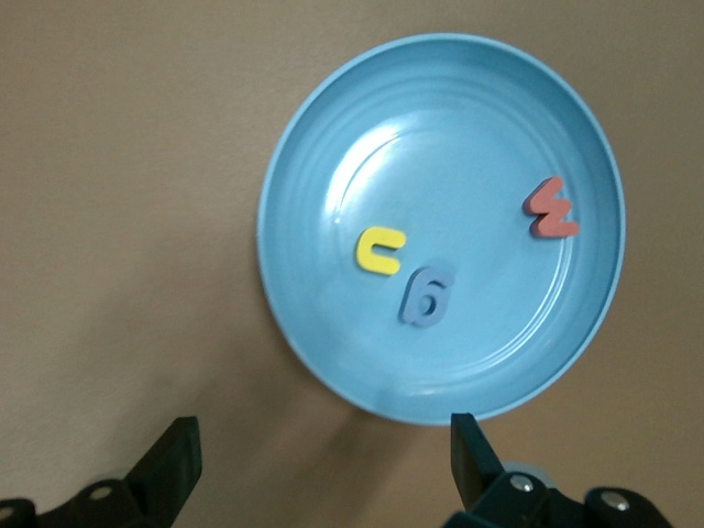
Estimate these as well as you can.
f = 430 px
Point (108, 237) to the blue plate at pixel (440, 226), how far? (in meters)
roughly 0.171 m
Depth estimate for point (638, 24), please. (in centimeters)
Somewhere near 25.3 cm.
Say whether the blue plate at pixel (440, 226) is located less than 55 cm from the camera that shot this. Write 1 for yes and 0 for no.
1
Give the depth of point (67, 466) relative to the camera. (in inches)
The camera is 8.4 in from point (67, 466).
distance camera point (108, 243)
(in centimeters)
20.8 cm.
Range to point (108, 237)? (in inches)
Estimated at 8.2 in.
